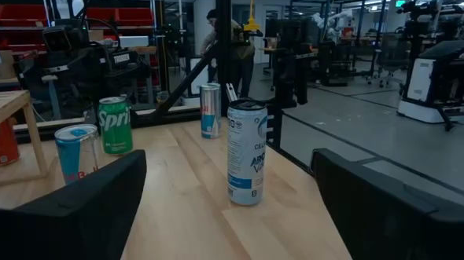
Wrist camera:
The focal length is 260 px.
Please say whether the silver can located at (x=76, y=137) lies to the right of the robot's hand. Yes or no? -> no
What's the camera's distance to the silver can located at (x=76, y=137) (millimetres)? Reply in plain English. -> Around 325 millimetres.
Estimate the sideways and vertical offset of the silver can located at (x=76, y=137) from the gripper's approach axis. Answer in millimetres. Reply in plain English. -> Shift 187 millimetres to the left and 76 millimetres down.
